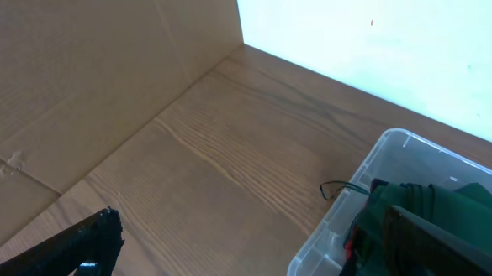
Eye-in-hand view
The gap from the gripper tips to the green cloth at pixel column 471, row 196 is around 36.2 cm.
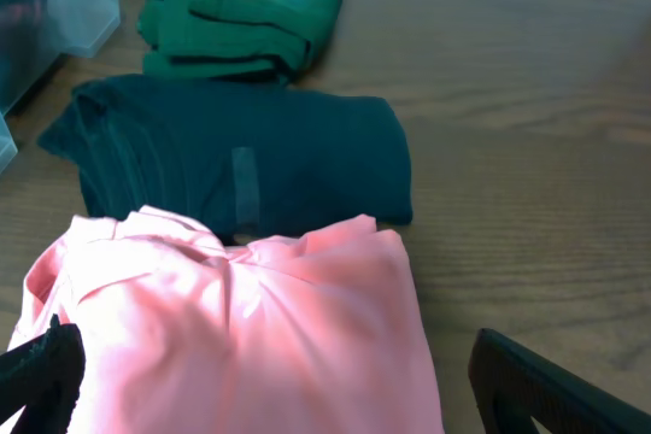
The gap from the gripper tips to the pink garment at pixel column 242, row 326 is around 6.7 cm.
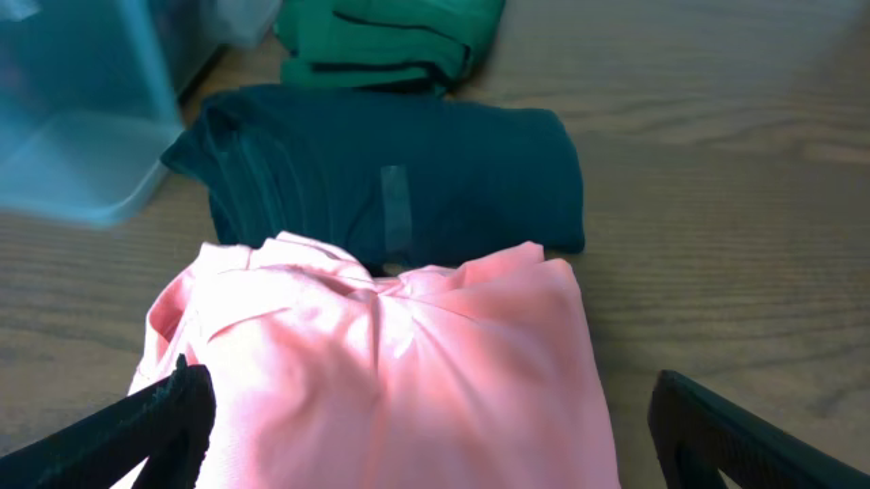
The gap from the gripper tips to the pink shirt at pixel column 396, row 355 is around 7.2 cm.
